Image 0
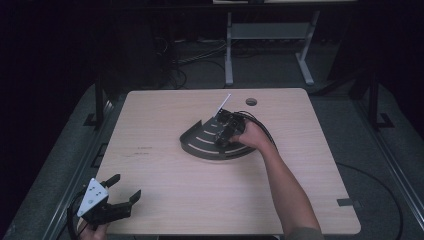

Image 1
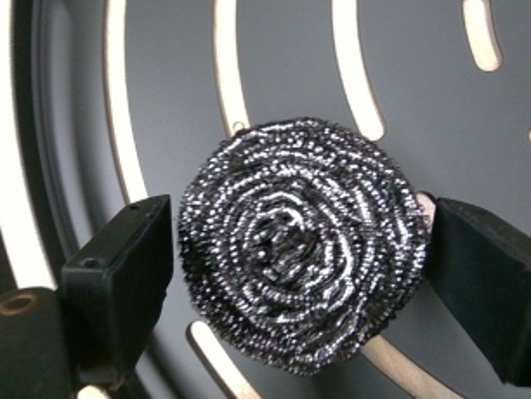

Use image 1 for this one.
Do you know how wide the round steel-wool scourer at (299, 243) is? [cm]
approximately 4.7 centimeters
